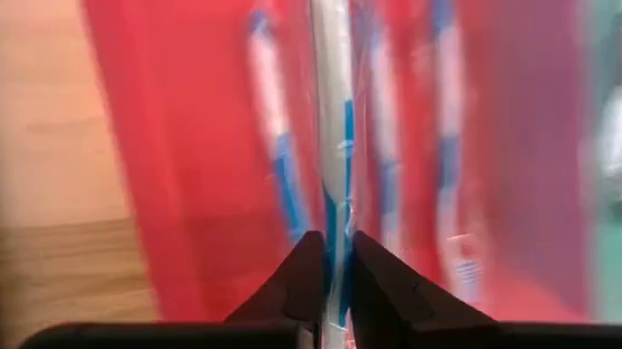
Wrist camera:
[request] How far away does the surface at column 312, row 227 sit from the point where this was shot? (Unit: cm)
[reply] 19.4
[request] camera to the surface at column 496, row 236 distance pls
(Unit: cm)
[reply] 23.1
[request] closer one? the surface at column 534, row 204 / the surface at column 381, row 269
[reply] surface at column 381, row 269
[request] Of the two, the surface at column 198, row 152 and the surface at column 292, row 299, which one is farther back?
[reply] surface at column 198, row 152
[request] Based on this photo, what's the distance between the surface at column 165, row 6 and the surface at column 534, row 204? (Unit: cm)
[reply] 24.5
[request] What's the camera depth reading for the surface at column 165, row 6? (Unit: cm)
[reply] 16.7
